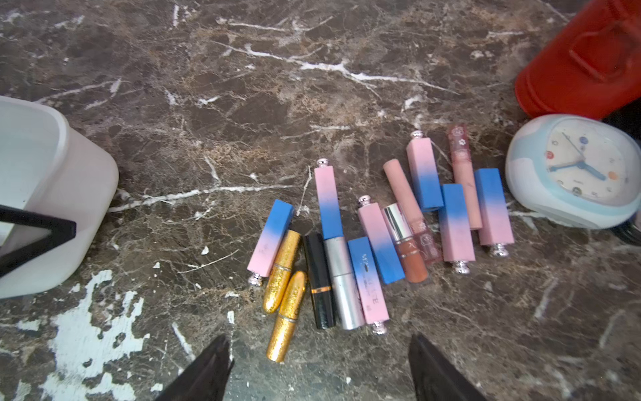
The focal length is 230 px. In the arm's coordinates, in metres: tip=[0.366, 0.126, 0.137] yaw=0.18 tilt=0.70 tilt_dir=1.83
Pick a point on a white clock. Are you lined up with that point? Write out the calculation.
White clock: pixel (573, 163)
Where the gripper would land if lowered vertically: (327, 291)
Error right in the image: about 0.227 m
Error up in the image: about 0.107 m
Image right, in the arm's axes = (cos(yaw), sin(yaw)) = (cos(0.18), sin(0.18)) = (0.984, 0.179)
Image up, in the arm's axes = (-sin(yaw), cos(yaw)) = (-0.179, 0.984)
Move = error right * image right + error up * image up = 0.227 * (0.984, 0.179) + 0.107 * (-0.179, 0.984) = (0.204, 0.146) m
Target = tip + move = (0.366, 0.126) + (0.204, 0.146) = (0.570, 0.272) m
Length of the move = sqrt(0.204^2 + 0.146^2) = 0.251 m
Lined up (within 0.02 m)? 0.251 >= 0.02, so no
